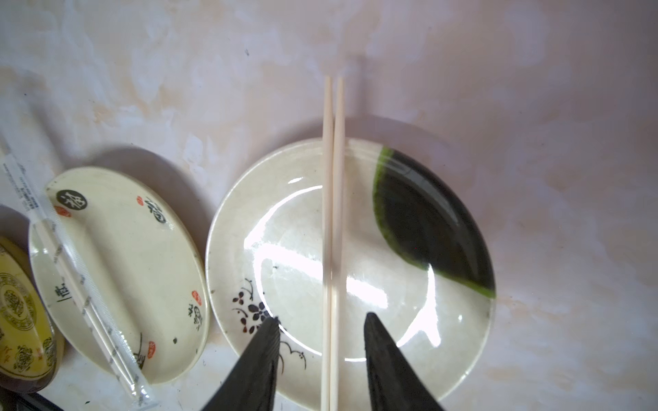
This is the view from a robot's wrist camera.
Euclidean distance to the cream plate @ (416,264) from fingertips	6.0 centimetres
